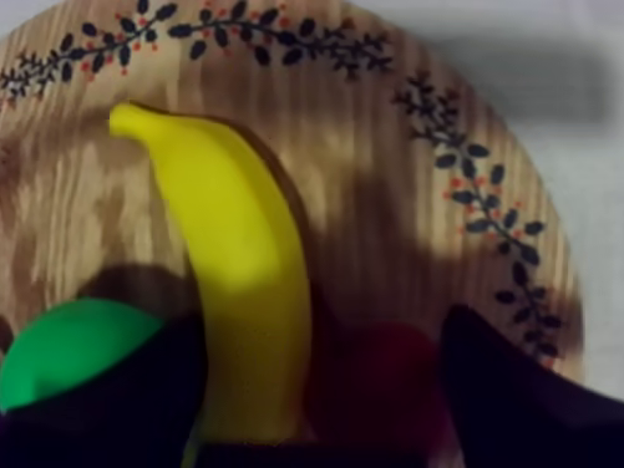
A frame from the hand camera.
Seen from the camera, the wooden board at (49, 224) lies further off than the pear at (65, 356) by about 4.7 cm.
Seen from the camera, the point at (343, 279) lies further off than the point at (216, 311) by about 2.3 cm.
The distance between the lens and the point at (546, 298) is 15.5 cm.
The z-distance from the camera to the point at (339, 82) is 15.6 cm.
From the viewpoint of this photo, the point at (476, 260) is 15.7 cm away.
